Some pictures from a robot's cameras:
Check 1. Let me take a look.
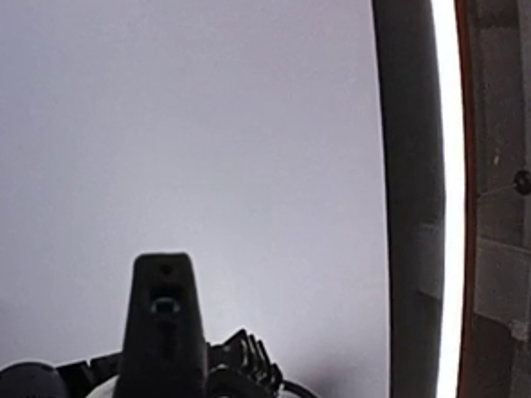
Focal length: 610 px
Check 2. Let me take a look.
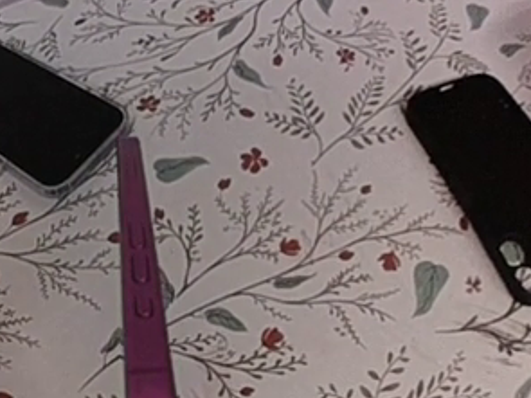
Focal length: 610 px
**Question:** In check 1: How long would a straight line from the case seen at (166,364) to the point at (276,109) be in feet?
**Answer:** approx 2.5 feet

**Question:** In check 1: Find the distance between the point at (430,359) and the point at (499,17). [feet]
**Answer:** The distance is about 5.5 feet.

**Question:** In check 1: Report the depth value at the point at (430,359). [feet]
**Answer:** It's 9.8 feet away.

